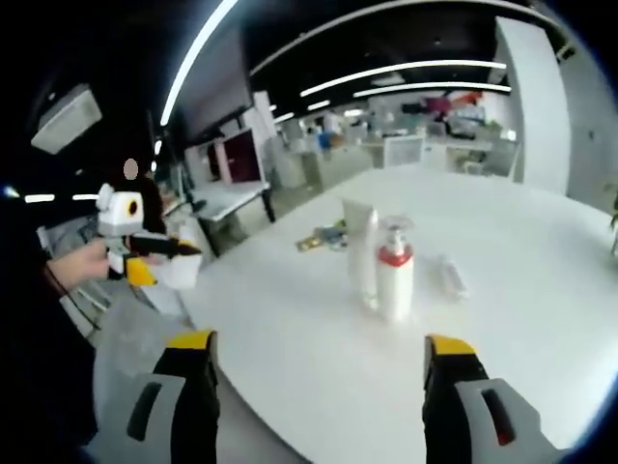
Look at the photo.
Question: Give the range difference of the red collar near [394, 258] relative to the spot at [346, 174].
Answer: -262.8 cm

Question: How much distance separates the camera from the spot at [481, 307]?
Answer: 25.2 cm

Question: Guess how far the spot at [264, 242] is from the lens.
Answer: 64.3 cm

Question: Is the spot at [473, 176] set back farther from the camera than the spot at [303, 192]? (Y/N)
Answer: N

